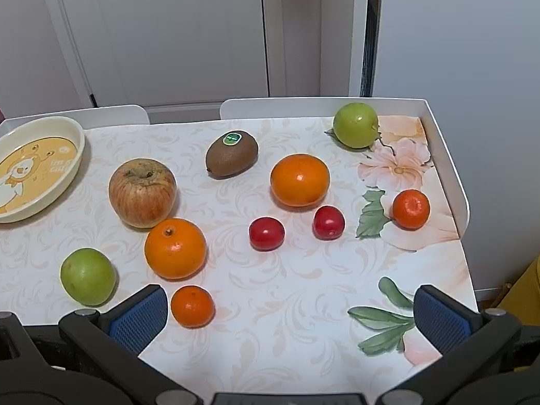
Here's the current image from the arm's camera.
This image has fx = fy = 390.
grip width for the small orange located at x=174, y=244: 5.7 cm
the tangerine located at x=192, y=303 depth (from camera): 30.1 cm
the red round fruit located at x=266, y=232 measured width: 3.3 cm
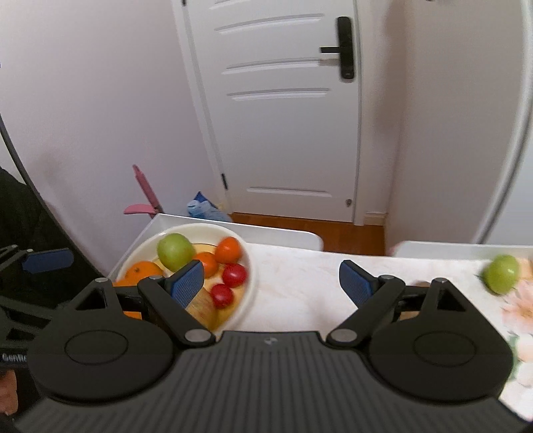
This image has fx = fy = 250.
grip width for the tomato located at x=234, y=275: 2.8 cm
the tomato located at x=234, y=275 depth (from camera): 29.2 cm
